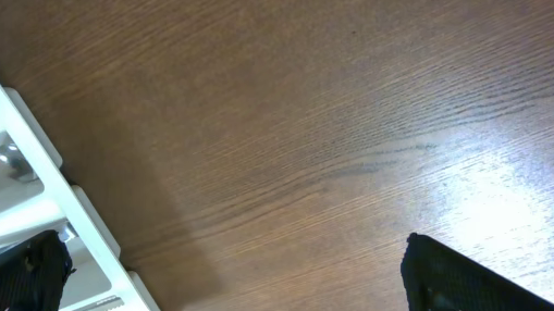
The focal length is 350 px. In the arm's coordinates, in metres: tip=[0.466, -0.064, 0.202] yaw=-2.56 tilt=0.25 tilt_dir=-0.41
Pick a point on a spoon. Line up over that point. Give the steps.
Spoon: at (2, 163)
Spot straight below the gripper: (269, 107)
Offset right in the image: about -0.260 m
Offset up in the image: about -0.064 m
Image right, in the arm's axes = (cos(yaw), sin(yaw)) = (cos(-2.56), sin(-2.56)) = (-0.836, -0.549)
Image up, in the arm's axes = (-sin(yaw), cos(yaw)) = (0.549, -0.836)
Move = offset right * image right + offset up * image up = -0.260 * (-0.836, -0.549) + (-0.064) * (0.549, -0.836) = (0.182, 0.196) m
Target = tip + move = (0.466, -0.064) + (0.182, 0.196) = (0.648, 0.132) m
Length of the move = sqrt(0.182^2 + 0.196^2) = 0.267 m
Lined up before moving (within 0.02 m)? 0.267 >= 0.02, so no
